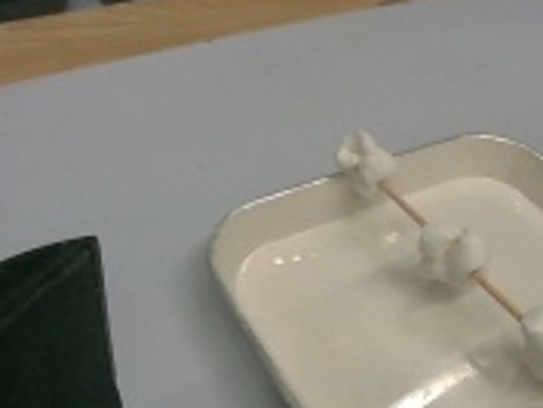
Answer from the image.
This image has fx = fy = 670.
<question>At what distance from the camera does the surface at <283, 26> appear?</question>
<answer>38.1 centimetres.</answer>
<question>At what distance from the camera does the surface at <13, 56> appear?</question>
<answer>38.3 centimetres.</answer>
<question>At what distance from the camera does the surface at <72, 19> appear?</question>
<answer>41.4 centimetres.</answer>
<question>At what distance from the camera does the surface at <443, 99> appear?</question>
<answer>33.3 centimetres.</answer>
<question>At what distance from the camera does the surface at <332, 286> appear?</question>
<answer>23.7 centimetres.</answer>
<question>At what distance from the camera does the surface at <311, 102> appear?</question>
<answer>32.5 centimetres.</answer>
